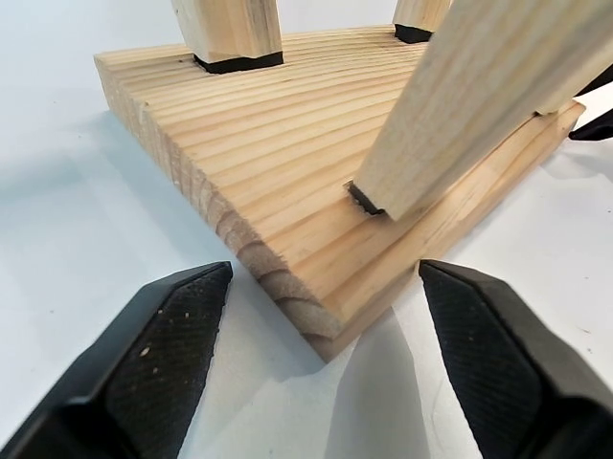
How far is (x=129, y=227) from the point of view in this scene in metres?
0.11

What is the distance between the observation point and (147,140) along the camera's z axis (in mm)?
123

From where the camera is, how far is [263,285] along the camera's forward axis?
3.79 inches

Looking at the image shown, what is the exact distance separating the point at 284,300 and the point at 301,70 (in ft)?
0.43

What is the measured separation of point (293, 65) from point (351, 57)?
0.05m

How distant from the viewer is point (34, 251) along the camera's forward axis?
99 millimetres

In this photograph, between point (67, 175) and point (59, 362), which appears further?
point (67, 175)

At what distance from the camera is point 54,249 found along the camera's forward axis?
0.10 m

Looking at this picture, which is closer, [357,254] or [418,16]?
[357,254]

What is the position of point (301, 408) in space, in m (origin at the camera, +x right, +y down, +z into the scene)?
(-0.005, 0.047, 0.086)

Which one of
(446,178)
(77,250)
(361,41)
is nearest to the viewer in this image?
(446,178)

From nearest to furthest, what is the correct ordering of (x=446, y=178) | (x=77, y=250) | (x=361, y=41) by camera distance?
(x=446, y=178) < (x=77, y=250) < (x=361, y=41)

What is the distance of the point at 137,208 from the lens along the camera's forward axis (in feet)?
0.39

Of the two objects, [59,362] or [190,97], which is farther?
[190,97]

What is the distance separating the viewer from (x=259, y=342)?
0.312 ft

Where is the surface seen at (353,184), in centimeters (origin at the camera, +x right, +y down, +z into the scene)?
(1.3, -2.2, 9.8)

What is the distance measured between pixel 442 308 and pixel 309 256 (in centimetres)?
3.9

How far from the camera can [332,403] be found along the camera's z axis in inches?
3.48

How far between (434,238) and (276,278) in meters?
0.06

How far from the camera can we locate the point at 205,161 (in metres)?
0.10

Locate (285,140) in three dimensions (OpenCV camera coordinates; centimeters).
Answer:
(-1.2, -4.3, 11.5)

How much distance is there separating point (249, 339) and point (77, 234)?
7.5cm
